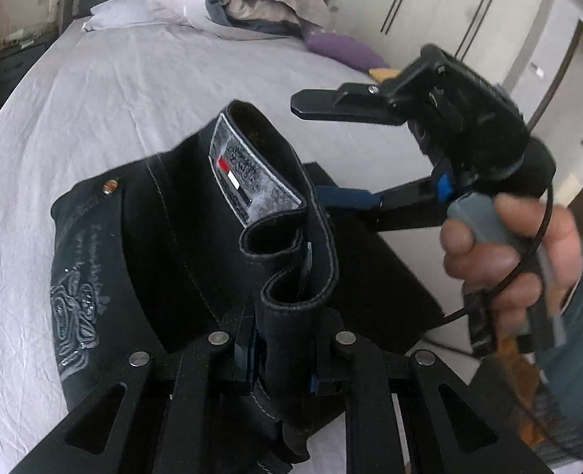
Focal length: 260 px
**does pixel (425,277) sit further than 500 millimetres away from the lens
Answer yes or no.**
No.

**does pixel (349,60) sit further than 560 millimetres away from the lens
Answer yes or no.**
Yes.

**does pixel (141,78) sit further than 200 millimetres away from the lens
Answer yes or no.**
Yes.

**does pixel (279,5) sit further than 2000 millimetres away from the lens
Answer yes or no.**
No.

**does pixel (435,199) sit further than 240 millimetres away from the lens
Answer yes or no.**
No.

**does pixel (75,119) sit further than 600 millimetres away from the lens
Answer yes or no.**
No.

**Kindly provide the distance between pixel (349,60) and pixel (75,119). I need it in millimetres. Say it as you would aloud.**
Nine hundred ninety-eight millimetres.

